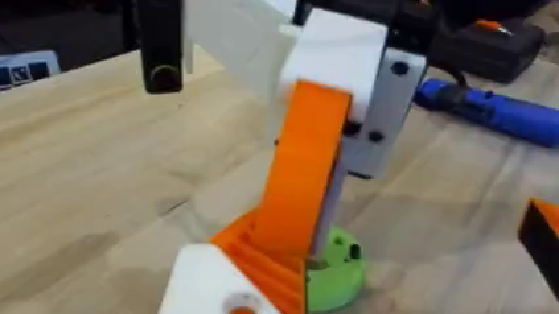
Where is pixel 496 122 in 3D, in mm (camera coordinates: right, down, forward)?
(278, -45, 609)

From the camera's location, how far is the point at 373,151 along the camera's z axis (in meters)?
0.238

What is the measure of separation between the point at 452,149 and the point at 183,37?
0.382 metres

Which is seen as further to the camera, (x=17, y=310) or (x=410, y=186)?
(x=410, y=186)

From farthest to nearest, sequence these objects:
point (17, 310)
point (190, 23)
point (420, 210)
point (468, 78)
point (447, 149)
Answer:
point (468, 78) > point (447, 149) > point (420, 210) > point (17, 310) > point (190, 23)

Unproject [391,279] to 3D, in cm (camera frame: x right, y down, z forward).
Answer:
(9.3, 10.1, 38.8)

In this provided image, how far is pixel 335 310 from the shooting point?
0.355m

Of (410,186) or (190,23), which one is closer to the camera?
(190,23)

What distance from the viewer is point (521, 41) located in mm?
762

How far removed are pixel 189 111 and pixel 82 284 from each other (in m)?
0.287

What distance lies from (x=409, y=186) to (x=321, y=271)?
0.603 ft

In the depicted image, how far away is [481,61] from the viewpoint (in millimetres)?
763

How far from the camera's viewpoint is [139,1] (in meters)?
0.298

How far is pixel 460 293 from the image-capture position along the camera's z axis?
379 millimetres

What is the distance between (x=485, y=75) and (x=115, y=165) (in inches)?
23.24

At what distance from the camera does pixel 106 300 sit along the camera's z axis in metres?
0.349

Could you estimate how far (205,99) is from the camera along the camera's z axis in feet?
2.074

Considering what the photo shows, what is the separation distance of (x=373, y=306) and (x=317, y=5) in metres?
0.238

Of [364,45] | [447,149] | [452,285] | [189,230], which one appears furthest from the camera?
[447,149]

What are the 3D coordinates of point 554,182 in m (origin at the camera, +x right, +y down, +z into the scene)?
(0.314, 0.029, 0.535)

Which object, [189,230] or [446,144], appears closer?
[189,230]

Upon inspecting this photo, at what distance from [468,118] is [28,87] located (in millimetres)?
564

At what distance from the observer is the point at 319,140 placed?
156 millimetres
